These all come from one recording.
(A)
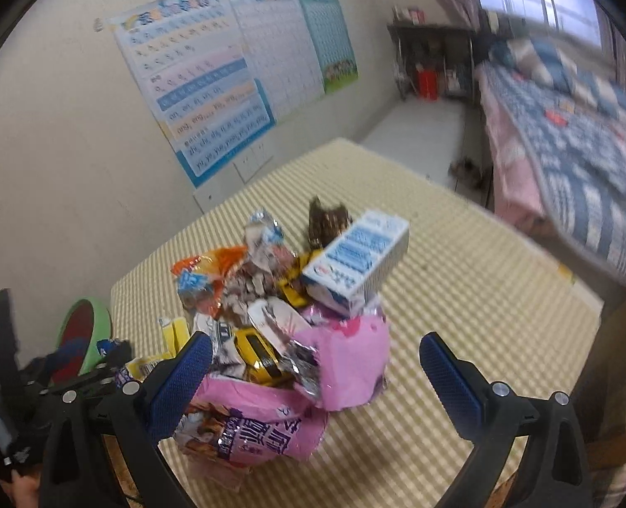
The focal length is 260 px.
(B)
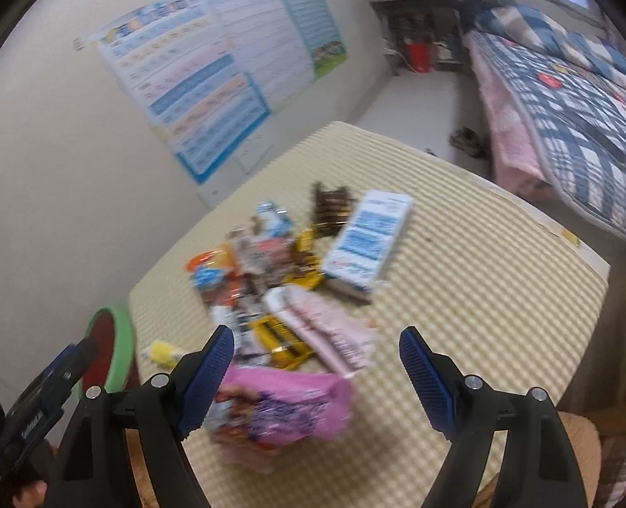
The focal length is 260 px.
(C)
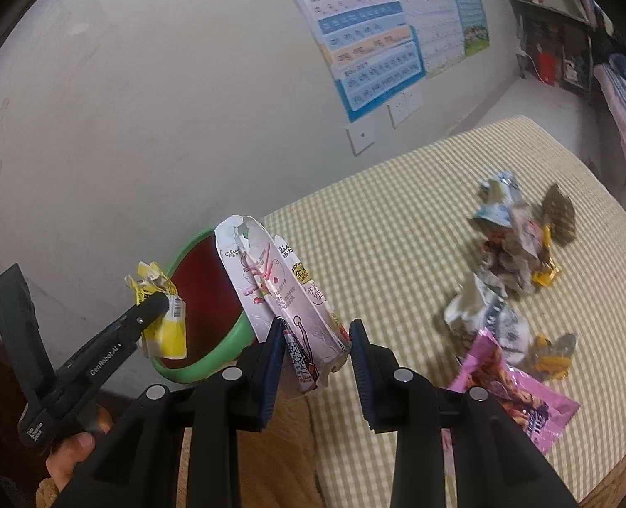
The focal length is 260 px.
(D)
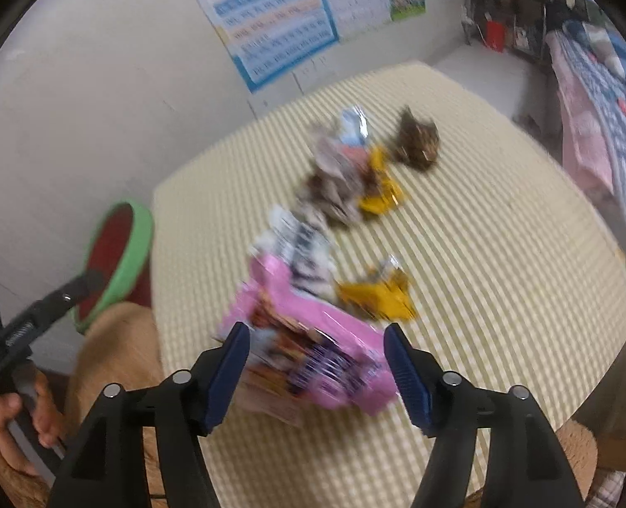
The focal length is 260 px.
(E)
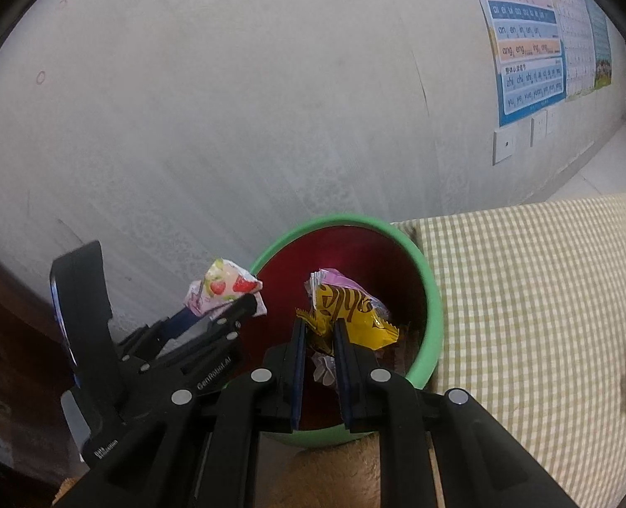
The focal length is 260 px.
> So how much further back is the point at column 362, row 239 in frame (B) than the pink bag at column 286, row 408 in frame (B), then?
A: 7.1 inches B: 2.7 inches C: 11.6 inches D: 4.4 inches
B
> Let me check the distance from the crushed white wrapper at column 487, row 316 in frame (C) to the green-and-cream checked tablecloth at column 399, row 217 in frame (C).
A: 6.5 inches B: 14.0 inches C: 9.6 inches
A
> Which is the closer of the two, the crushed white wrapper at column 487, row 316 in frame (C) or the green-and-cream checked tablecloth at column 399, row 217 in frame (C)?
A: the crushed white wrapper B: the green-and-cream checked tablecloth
A
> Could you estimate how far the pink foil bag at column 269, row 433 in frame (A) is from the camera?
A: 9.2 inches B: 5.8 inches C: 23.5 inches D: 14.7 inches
B
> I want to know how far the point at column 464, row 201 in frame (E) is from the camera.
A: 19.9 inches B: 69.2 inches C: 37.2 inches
A
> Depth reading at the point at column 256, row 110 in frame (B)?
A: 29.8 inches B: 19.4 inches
A
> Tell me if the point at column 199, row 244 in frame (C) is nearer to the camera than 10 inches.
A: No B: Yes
A
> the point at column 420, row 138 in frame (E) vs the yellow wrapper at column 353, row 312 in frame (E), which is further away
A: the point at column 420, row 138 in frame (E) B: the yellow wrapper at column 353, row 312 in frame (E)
A
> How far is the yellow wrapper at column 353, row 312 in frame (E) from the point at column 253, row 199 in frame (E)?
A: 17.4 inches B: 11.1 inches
B
